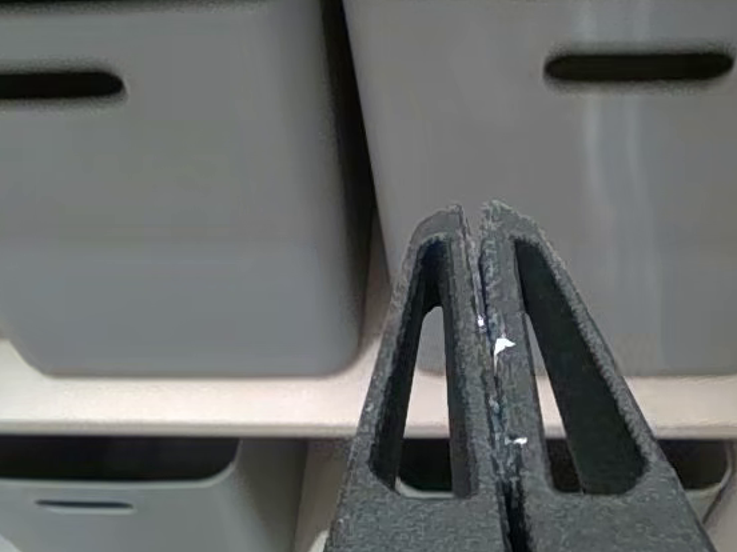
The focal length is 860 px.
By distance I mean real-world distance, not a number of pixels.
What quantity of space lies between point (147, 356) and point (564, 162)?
30.6 cm

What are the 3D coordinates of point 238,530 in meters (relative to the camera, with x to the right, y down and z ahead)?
(-0.106, 0.211, 0.721)

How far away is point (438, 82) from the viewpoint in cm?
36.5

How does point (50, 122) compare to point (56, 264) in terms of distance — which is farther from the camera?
point (56, 264)

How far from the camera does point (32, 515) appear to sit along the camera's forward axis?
2.332 ft

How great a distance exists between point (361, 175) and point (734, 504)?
37.7 cm

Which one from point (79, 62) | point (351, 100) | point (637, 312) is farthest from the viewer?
point (637, 312)

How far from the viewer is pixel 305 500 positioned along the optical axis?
3.045 feet

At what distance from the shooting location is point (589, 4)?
0.328m

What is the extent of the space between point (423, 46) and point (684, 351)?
0.902ft

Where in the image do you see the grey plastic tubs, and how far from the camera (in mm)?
(642,166), 394 mm

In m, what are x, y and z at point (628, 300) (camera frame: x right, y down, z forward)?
(0.147, 0.014, 0.479)

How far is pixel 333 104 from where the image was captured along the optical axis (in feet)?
1.321

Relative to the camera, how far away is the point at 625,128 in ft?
1.235

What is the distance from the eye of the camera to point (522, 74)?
1.174 feet

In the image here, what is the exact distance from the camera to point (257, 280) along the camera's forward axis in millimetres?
488

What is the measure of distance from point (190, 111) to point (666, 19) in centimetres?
20.5

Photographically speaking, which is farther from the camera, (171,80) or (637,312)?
(637,312)
